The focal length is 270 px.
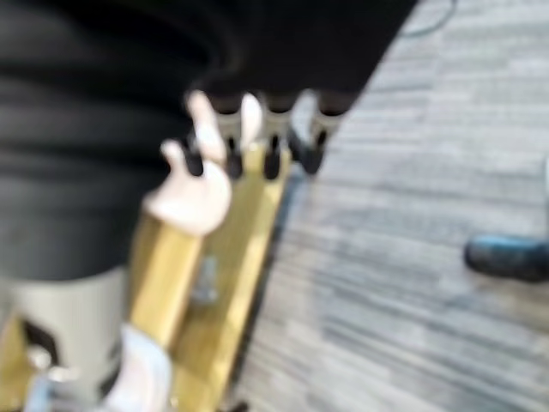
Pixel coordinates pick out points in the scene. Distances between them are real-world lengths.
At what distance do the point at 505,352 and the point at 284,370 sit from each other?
38.5 centimetres

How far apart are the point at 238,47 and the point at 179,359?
0.626 m

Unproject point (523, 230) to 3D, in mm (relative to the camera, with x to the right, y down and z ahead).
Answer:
(424, 19, 438)

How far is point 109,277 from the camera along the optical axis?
88 millimetres

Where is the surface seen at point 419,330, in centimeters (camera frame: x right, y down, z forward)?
(27.5, 19.7, 47.7)

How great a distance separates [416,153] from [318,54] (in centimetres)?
55.7

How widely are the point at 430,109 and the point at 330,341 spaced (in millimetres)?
508

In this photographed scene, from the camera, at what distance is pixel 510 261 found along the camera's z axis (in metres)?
0.414

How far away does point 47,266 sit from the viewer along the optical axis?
7.6cm

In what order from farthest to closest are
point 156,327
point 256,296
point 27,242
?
point 256,296 > point 156,327 > point 27,242

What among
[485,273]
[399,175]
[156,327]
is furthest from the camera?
[399,175]

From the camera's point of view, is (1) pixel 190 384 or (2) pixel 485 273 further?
(1) pixel 190 384

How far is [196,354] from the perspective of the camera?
55.3 centimetres

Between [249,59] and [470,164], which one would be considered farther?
[470,164]

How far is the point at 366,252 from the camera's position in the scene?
542mm

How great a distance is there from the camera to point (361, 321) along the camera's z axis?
1.717ft

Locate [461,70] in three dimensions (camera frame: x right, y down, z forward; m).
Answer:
(0.396, -0.293, 0.538)

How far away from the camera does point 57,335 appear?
94 millimetres

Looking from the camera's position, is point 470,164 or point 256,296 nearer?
point 470,164

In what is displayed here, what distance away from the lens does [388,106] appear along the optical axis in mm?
593

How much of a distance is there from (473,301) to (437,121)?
341 mm

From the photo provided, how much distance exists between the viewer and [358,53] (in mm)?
78

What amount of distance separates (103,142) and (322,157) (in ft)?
0.387
